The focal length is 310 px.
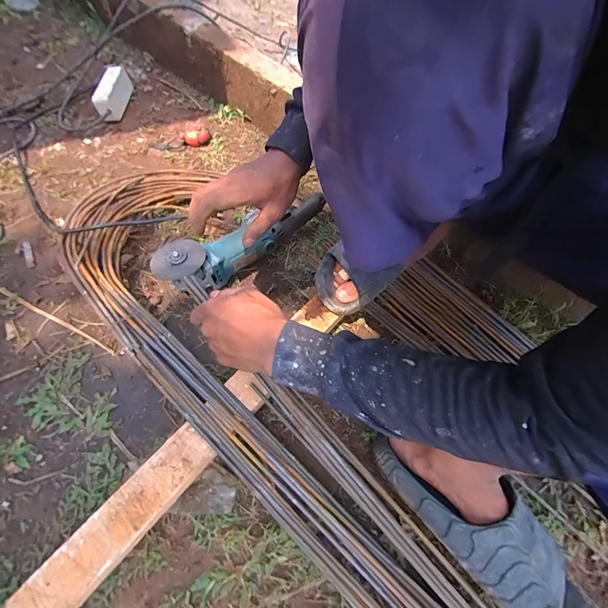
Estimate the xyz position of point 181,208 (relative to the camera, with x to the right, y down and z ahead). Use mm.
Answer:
(-245, -191, 616)

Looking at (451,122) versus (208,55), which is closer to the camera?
(451,122)

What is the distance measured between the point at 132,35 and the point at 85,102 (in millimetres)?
311

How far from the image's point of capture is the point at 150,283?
549 millimetres

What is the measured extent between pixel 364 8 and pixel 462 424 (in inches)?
9.93

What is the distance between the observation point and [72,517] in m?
0.382

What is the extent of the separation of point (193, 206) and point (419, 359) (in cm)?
30.0

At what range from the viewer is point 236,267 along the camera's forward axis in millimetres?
539

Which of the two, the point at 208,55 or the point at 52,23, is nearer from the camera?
the point at 208,55

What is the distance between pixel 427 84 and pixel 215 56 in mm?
809

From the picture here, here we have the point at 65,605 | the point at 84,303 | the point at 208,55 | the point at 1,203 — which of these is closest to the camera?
the point at 65,605

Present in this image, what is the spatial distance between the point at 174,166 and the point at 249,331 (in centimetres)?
56.0

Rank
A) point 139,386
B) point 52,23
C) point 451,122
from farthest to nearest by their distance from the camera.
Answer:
1. point 52,23
2. point 139,386
3. point 451,122

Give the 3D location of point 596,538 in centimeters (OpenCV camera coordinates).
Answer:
(37.6, 30.2, 39.7)

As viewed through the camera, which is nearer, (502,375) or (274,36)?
(502,375)

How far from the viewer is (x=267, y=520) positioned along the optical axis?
393 millimetres

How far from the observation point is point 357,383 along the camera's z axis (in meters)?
0.269

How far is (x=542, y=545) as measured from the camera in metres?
0.325

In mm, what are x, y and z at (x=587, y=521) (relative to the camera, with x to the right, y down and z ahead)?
(373, 287, 406)

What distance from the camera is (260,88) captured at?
2.281 ft

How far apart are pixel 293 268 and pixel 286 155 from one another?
233 mm

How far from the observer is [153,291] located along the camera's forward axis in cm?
54.0

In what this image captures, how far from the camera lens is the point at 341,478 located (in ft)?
1.117
